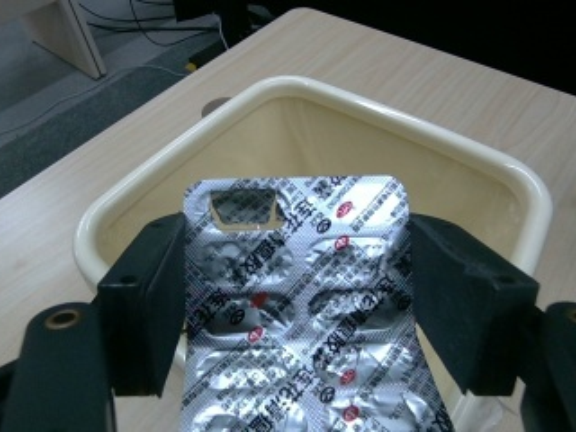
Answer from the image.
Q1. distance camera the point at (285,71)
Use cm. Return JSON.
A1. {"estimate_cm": 47.7}

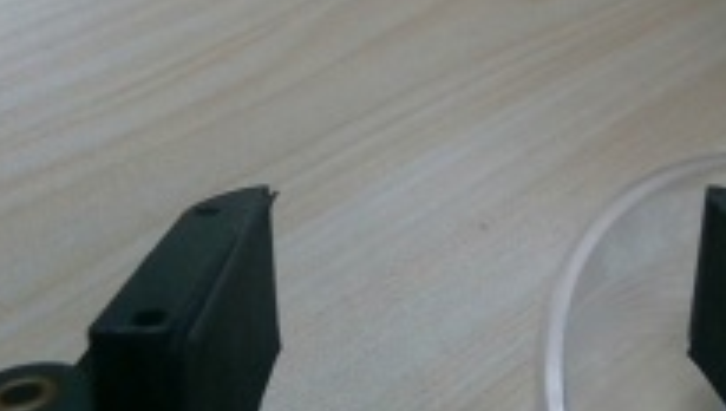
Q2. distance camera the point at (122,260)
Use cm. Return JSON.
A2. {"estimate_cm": 18.8}

